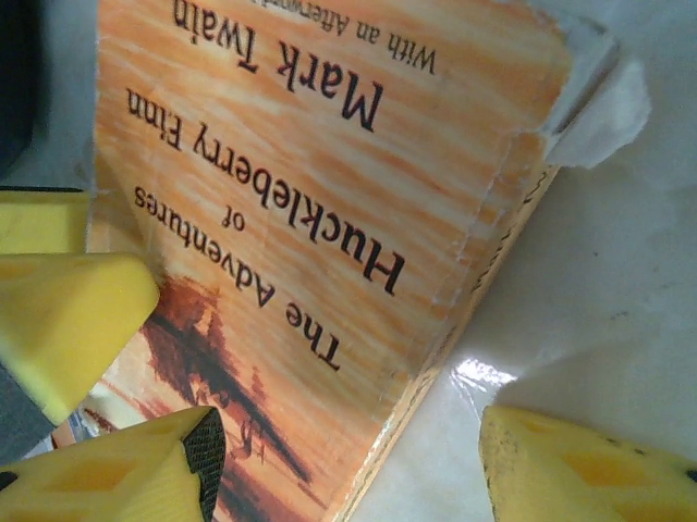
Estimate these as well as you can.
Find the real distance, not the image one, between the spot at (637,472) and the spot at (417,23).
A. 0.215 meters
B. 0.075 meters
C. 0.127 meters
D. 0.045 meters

B

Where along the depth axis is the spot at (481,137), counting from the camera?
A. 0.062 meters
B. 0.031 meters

A

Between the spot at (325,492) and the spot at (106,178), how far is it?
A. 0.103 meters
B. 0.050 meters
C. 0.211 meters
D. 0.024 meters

A

